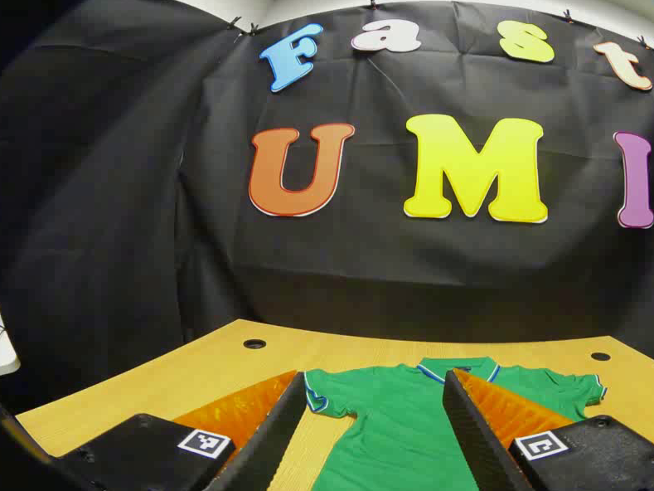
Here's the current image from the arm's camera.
Is the green shirt at [394, 441] more in the foreground than the bench at [220, 366]? (yes/no)
Yes
Is the surface at [544, 88] more in the foreground than the surface at [535, 381]? (yes/no)
No
Is the surface at [503, 413] more in the foreground than the surface at [495, 313]? (yes/no)
Yes
Is the surface at [566, 162] more in the foreground than the surface at [235, 115]? (yes/no)
Yes
